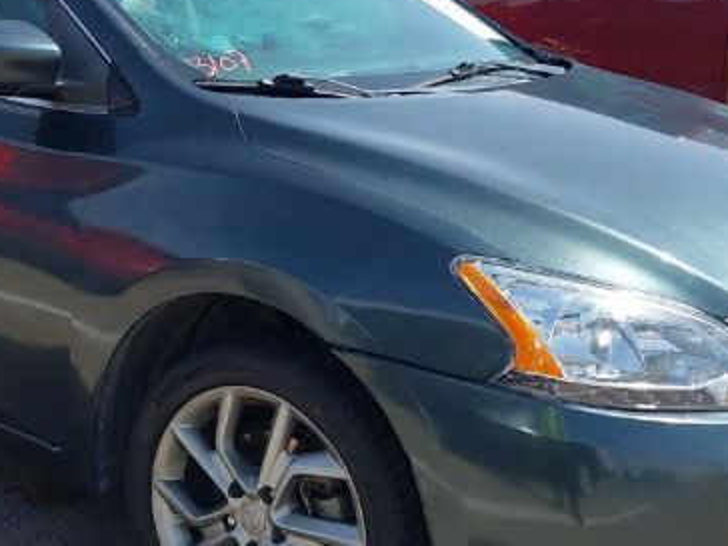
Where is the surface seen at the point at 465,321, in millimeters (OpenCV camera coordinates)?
(176, 84, 2639)

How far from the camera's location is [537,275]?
2.69m

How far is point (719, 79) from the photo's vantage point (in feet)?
20.6

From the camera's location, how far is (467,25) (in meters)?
4.23

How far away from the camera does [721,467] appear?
102 inches

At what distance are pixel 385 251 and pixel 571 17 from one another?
4.10m

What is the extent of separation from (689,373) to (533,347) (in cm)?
27

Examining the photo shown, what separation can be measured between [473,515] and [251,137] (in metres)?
0.90

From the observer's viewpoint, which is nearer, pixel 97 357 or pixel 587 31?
pixel 97 357

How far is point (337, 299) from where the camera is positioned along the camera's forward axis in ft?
8.95

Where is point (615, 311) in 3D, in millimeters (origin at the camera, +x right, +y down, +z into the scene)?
(438, 66, 2653)

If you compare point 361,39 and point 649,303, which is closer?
point 649,303

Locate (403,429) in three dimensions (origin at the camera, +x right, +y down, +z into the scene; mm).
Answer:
(68, 280, 2689)

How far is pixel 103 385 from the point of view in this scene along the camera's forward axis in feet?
10.3

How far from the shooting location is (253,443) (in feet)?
9.99

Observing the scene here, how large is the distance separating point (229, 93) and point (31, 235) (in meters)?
0.54

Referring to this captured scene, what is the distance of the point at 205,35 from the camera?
346cm

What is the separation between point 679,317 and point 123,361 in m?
1.16

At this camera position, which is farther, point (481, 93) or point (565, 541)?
point (481, 93)

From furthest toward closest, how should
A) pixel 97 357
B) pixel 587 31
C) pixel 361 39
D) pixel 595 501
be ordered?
pixel 587 31, pixel 361 39, pixel 97 357, pixel 595 501

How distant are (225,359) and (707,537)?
3.15ft

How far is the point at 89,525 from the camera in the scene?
3750 millimetres

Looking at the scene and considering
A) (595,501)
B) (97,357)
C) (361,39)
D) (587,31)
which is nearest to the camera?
(595,501)
